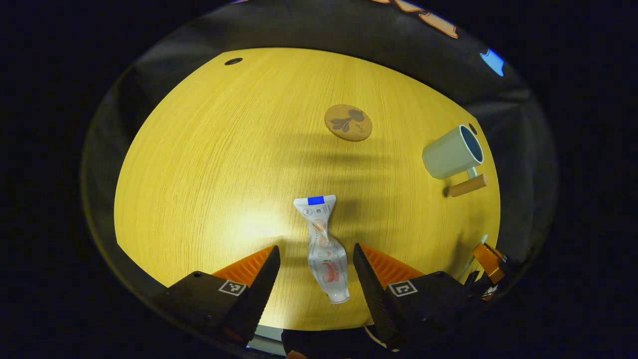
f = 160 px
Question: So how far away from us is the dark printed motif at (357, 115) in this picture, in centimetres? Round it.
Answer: 24 centimeters

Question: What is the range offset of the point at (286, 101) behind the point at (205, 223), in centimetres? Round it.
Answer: 8 centimeters

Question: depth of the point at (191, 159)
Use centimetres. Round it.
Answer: 18 centimeters

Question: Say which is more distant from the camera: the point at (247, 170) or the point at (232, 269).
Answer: the point at (247, 170)

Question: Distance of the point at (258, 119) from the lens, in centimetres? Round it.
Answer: 22 centimeters

